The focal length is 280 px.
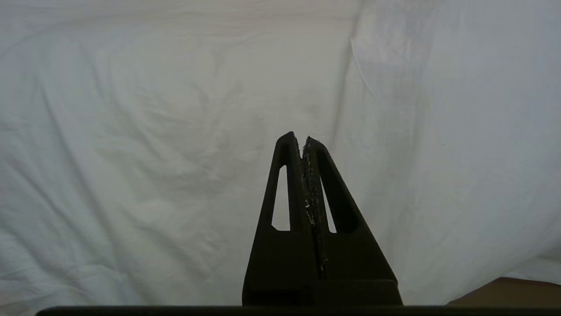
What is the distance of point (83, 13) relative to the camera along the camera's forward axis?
0.465m

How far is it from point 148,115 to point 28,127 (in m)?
0.148

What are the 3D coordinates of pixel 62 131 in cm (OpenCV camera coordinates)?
(-25.9, -3.1, 33.2)

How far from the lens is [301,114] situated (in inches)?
12.49

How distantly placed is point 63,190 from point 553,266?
65.0 cm

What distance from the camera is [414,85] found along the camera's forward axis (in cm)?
28.1

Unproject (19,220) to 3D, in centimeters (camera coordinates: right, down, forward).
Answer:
(-34.8, 8.3, 37.0)

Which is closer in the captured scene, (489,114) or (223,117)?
(489,114)

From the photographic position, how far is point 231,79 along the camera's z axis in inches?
13.17

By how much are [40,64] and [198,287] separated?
0.348 m

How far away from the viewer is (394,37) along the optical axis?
312 millimetres

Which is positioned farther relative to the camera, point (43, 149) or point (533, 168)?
point (43, 149)

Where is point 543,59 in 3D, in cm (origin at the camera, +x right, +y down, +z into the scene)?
(25.4, -9.5, 26.8)

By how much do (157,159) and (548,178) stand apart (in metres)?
0.399

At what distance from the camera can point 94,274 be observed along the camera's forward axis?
1.204 ft

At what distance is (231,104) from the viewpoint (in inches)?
12.87

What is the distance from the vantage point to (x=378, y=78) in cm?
29.3

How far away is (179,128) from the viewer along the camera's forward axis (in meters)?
0.329

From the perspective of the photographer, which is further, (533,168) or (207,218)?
(207,218)

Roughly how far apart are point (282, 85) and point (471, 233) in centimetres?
24.4

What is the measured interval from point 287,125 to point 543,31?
0.896ft
